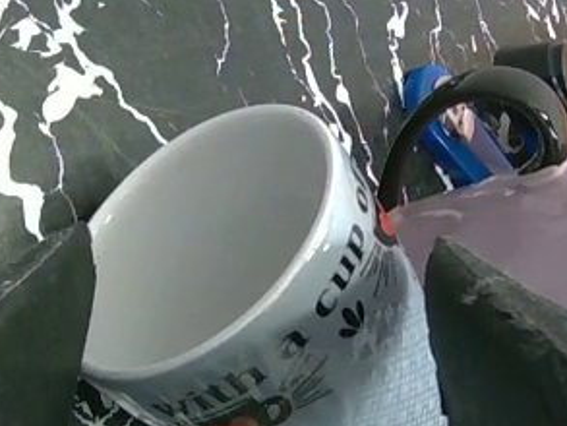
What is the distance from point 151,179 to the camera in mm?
173

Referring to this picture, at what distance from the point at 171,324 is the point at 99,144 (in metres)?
0.065

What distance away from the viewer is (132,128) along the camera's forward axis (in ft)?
0.645

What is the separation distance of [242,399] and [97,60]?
101 mm

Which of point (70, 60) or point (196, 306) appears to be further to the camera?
point (70, 60)

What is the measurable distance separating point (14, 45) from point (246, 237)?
0.078 m

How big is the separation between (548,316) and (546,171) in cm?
10.7

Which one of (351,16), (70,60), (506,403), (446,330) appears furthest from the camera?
(351,16)

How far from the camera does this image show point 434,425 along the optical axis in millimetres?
166

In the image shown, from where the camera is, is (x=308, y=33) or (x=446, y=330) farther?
(x=308, y=33)

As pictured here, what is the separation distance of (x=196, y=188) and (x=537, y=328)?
0.287 ft

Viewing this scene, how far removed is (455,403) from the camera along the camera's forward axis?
0.124m

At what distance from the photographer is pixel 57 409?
12.5cm

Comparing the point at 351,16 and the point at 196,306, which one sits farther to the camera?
the point at 351,16

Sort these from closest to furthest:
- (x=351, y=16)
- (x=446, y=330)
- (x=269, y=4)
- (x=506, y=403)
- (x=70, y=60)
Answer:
(x=506, y=403) < (x=446, y=330) < (x=70, y=60) < (x=269, y=4) < (x=351, y=16)

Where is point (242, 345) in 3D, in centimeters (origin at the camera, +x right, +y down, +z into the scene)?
(-0.7, 2.2, 12.8)

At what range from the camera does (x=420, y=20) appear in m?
0.321

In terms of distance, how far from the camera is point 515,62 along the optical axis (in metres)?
0.269

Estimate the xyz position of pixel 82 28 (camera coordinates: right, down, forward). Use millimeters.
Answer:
(-52, -48, 192)

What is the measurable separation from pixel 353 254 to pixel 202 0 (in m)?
0.120

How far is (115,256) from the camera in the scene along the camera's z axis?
16.2 cm

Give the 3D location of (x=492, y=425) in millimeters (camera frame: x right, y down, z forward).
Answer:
(28, 28, 105)

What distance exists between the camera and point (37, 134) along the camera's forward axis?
17.6 centimetres
